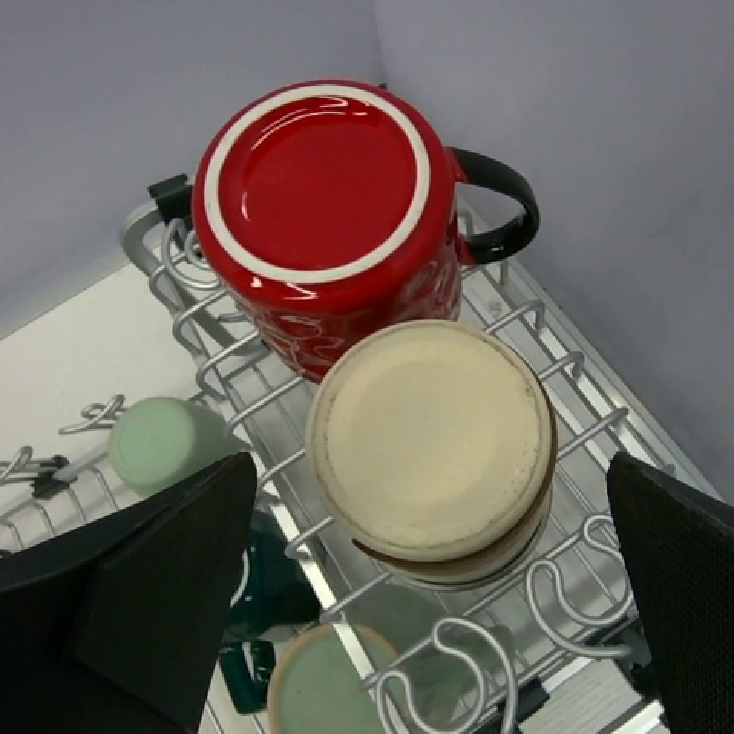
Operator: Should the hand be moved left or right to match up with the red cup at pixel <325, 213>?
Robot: Confirmed: left.
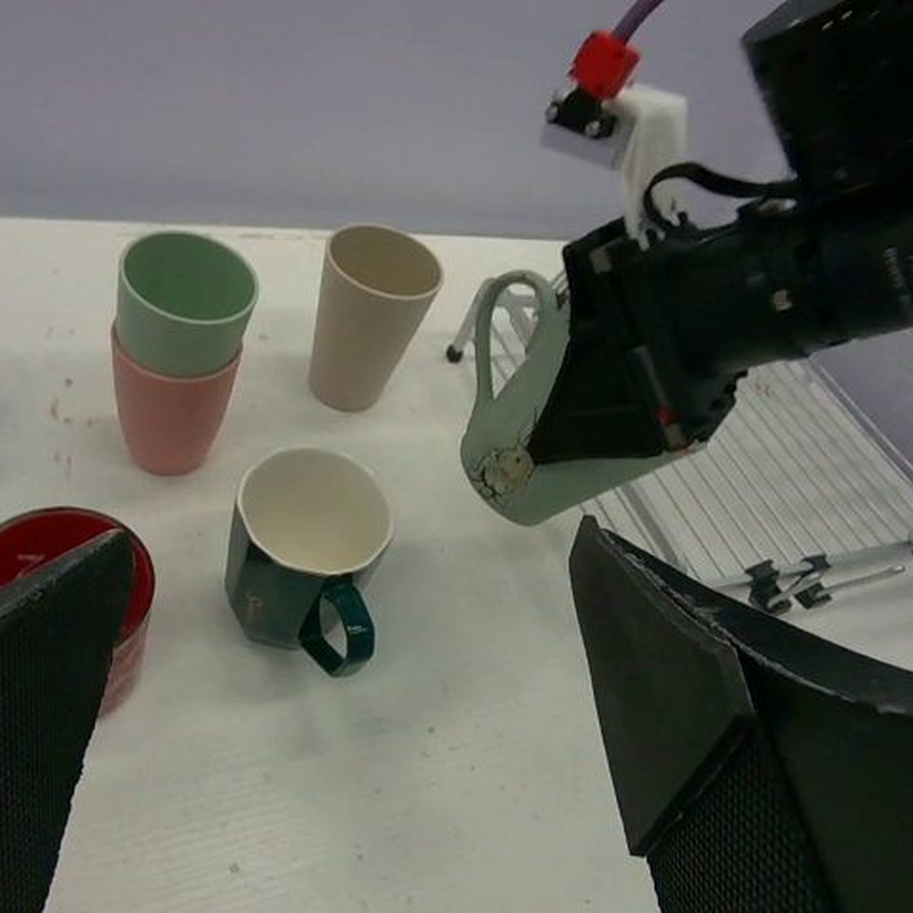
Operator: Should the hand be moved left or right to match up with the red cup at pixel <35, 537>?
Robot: Confirmed: left.
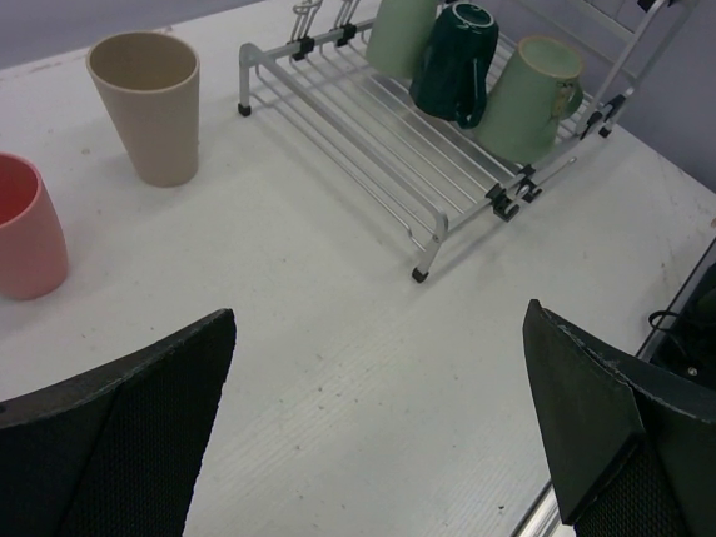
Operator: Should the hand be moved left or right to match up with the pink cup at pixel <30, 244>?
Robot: Confirmed: left.
